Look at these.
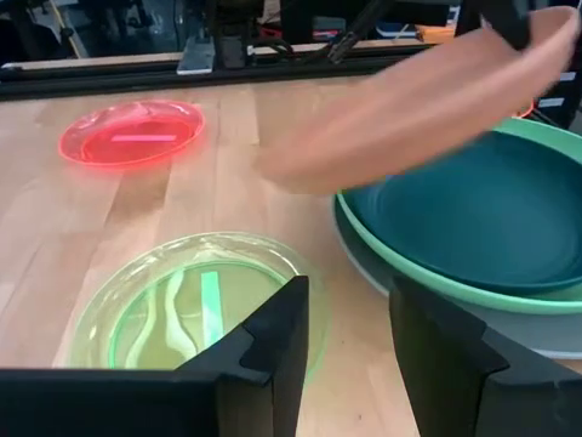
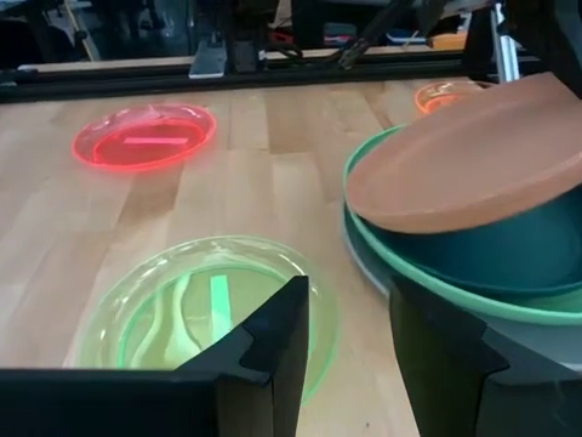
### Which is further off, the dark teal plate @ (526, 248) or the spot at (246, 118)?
Seen from the camera, of the dark teal plate @ (526, 248) and the spot at (246, 118) the further one is the spot at (246, 118).

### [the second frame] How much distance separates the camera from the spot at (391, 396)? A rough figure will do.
The picture puts the spot at (391, 396) at a depth of 229 millimetres.

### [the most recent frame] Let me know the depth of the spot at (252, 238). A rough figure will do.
The z-distance from the camera to the spot at (252, 238) is 339 millimetres.

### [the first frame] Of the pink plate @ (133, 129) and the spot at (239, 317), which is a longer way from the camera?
Between the pink plate @ (133, 129) and the spot at (239, 317), the one lying at greater depth is the pink plate @ (133, 129).

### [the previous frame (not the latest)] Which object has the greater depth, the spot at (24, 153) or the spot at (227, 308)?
Measured from the camera, the farther of the spot at (24, 153) and the spot at (227, 308) is the spot at (24, 153).

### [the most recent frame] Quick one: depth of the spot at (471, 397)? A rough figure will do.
From the lens, the spot at (471, 397) is about 61 millimetres away.

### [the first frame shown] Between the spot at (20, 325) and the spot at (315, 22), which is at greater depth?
Depth comparison of the spot at (20, 325) and the spot at (315, 22): the farther is the spot at (315, 22).

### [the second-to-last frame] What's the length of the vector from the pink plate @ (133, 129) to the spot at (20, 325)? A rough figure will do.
The straight-line distance between the pink plate @ (133, 129) and the spot at (20, 325) is 287 millimetres.

